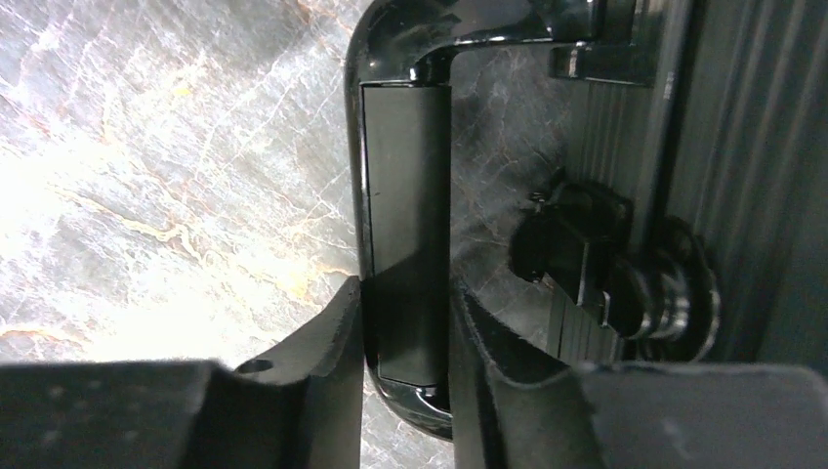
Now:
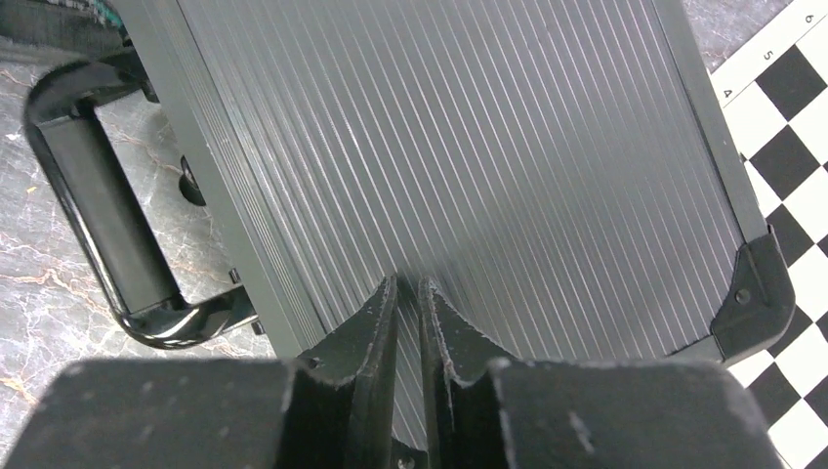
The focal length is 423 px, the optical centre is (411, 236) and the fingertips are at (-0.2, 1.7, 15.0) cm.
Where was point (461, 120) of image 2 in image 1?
out of view
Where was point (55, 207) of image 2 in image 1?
[212, 136]
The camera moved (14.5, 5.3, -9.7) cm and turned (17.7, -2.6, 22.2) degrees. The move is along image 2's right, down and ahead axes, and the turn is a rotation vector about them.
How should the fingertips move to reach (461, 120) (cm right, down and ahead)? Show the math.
Match in image 1: out of view, so can't triangulate
Depth by eye: about 15.5 cm
Right of the camera = (x - centre x) * depth / focal length = (461 - 411) * 15.5 / 423 = 1.8 cm
Down from the camera = (y - centre y) * depth / focal length = (120 - 236) * 15.5 / 423 = -4.3 cm
From the fingertips = (right, down, depth) - fingertips = (1.8, -4.3, 15.5) - (-0.2, 1.7, 15.0) = (2.0, -6.0, 0.5) cm
Would the fingertips close on that exact spot? no
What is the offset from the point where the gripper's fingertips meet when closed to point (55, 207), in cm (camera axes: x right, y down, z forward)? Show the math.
Match in image 1: (212, 136)
Lens distortion: small
Corrected for the turn = (212, 136) rotated by (-17.7, 2.6, -22.2) degrees = (237, 343)
Parallax in x = 237 - 55 = 182 px
Pixels from centre = 237 - 411 = -174 px
Depth = (focal length * move right - pixels from centre * move ahead) / parallax = (423 * 14.5 - (-174) * (-9.7)) / 182 = (6133.5 - 1687.8) / 182 = 4445.7 / 182 = 24.4 cm
Right of the camera: about -20.8 cm
Down from the camera: about -1.7 cm
From the fingertips = (right, down, depth) - fingertips = (-20.8, -1.7, 24.4) - (-0.2, 1.7, 15.0) = (-20.6, -3.4, 9.4) cm
Would the fingertips close on that exact spot? no
